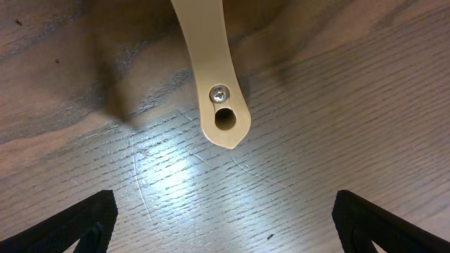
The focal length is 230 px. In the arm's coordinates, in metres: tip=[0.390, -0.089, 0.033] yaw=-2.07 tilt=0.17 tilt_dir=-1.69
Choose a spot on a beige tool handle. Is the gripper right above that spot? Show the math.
Beige tool handle: at (226, 120)
Where the gripper would land: (211, 158)
Offset right in the picture ≈ 0.006 m
Offset up in the picture ≈ 0.028 m
Picture right, in the arm's axes = (cos(yaw), sin(yaw)) = (cos(-2.07), sin(-2.07)) = (-0.479, -0.878)
Picture up, in the arm's axes = (-sin(yaw), cos(yaw)) = (0.878, -0.479)
Move = offset right × picture right + offset up × picture up = 0.006 × (-0.479, -0.878) + 0.028 × (0.878, -0.479) = (0.022, -0.019) m
New position = tip + move = (0.390, -0.089) + (0.022, -0.019) = (0.412, -0.108) m
Distance to move = √(0.022² + (-0.019)²) = 0.029 m
Lined up (within 0.02 m)? 0.029 ≥ 0.02, so no
